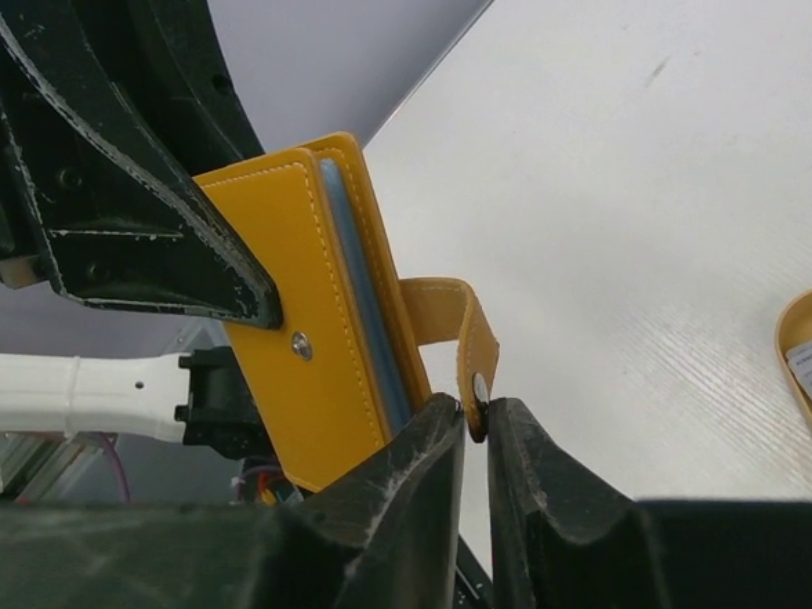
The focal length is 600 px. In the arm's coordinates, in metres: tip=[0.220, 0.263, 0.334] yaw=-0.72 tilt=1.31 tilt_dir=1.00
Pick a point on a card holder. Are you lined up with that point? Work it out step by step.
Card holder: pixel (307, 362)
Spot straight below the gripper: (709, 515)
Error right in the picture ≈ -0.049 m
Error up in the picture ≈ 0.015 m
Picture right, in the arm's axes = (cos(yaw), sin(yaw)) = (cos(-0.72), sin(-0.72)) = (0.752, -0.659)
Picture up, in the arm's axes = (-sin(yaw), cos(yaw)) = (0.659, 0.752)
Move = error right * picture right + error up * picture up = -0.049 * (0.752, -0.659) + 0.015 * (0.659, 0.752) = (-0.027, 0.044) m
New position = tip + move = (0.220, 0.263) + (-0.027, 0.044) = (0.193, 0.307) m
Distance to move = sqrt((-0.027)^2 + 0.044^2) = 0.052 m
Lined up (within 0.02 m)? 0.052 >= 0.02, so no
